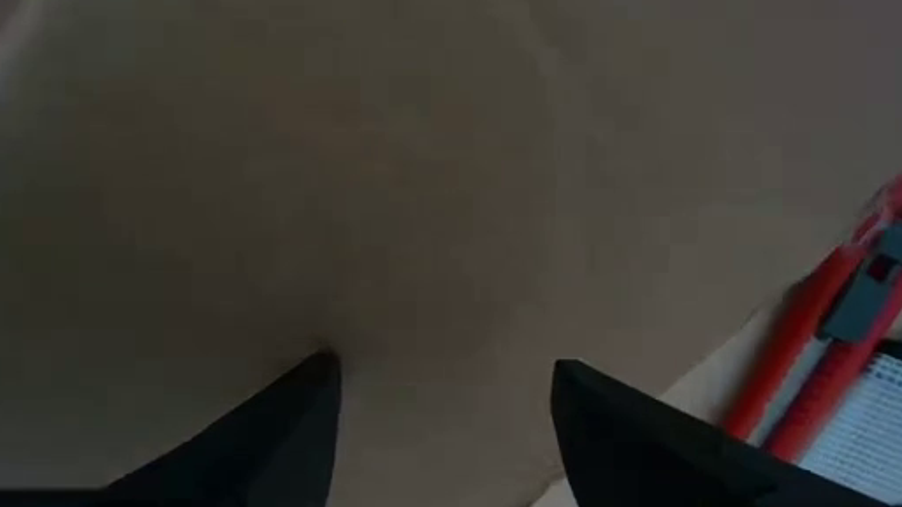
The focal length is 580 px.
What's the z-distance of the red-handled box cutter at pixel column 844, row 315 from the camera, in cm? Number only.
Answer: 19.0
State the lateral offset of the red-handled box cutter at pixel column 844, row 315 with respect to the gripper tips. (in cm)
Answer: 14.0 to the right
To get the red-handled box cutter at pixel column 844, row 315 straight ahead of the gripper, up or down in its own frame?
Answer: down
